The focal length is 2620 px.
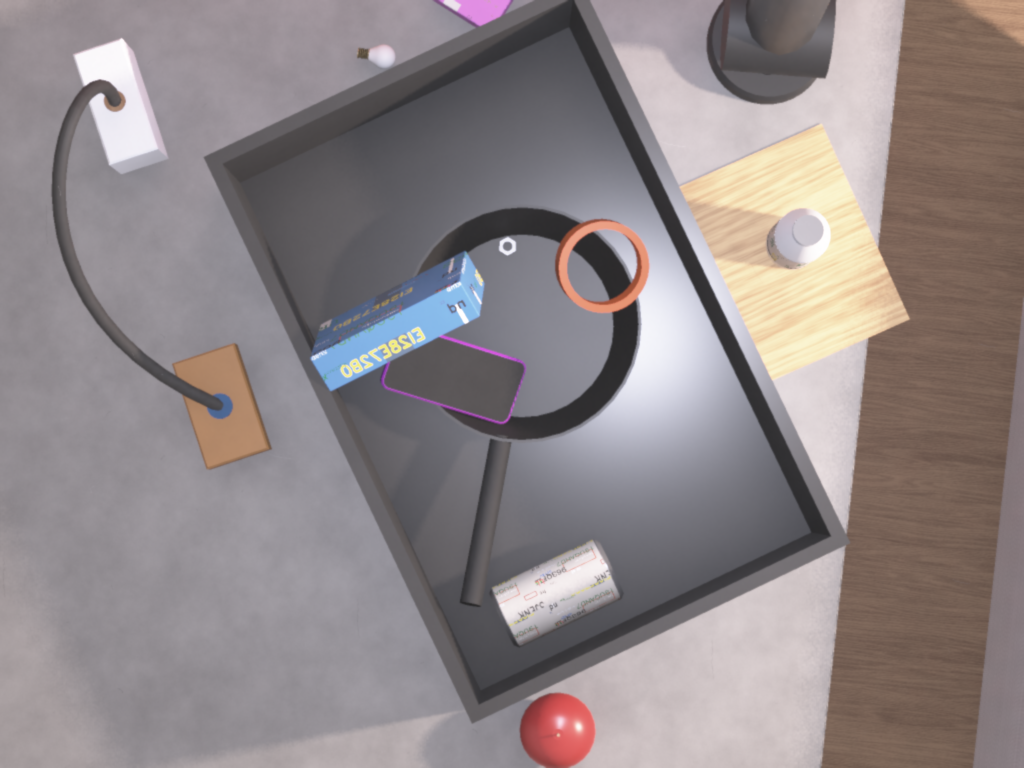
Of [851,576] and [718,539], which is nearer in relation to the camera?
[718,539]

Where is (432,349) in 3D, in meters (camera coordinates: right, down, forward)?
(-0.079, -0.034, 2.610)

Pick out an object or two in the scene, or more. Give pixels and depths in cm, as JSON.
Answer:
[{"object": "can", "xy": [556, 593], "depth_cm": 260.1}]

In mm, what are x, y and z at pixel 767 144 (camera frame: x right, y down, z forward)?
(262, -245, 2686)

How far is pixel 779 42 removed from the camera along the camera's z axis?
250.1 cm

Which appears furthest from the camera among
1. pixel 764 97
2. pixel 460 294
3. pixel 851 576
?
pixel 851 576

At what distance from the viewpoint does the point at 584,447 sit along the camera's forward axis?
2672 millimetres

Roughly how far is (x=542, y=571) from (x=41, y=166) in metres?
0.660

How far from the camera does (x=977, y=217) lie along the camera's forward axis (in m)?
3.472

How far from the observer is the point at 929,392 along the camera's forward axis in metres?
3.464

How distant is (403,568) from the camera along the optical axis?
2501mm

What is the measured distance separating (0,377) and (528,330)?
1.776 ft

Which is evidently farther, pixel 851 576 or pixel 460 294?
pixel 851 576

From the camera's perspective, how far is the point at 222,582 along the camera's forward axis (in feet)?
8.760

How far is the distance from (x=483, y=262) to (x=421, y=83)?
0.199m

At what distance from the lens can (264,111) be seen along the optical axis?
2686 millimetres

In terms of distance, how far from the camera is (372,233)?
2.679 metres

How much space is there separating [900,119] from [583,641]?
1111 mm
